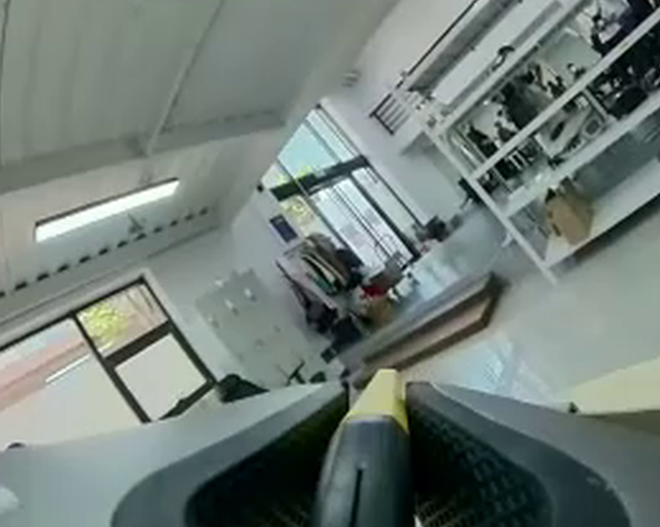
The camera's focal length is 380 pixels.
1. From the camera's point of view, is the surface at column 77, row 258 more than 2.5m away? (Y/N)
Y
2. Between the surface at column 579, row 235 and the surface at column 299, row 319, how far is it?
Approx. 3.73m
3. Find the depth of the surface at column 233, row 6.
Approx. 2.20m
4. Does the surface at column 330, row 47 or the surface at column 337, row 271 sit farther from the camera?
The surface at column 337, row 271
